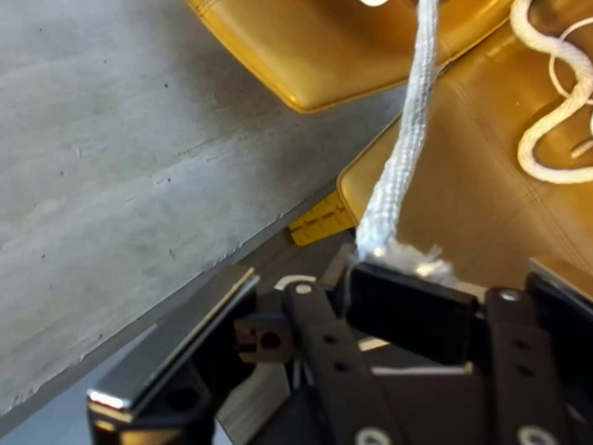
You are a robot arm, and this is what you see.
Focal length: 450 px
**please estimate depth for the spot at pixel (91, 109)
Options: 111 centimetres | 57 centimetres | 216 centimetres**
57 centimetres

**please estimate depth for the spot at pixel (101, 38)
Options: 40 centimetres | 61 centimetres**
61 centimetres

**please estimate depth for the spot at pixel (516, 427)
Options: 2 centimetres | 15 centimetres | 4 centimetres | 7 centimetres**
7 centimetres

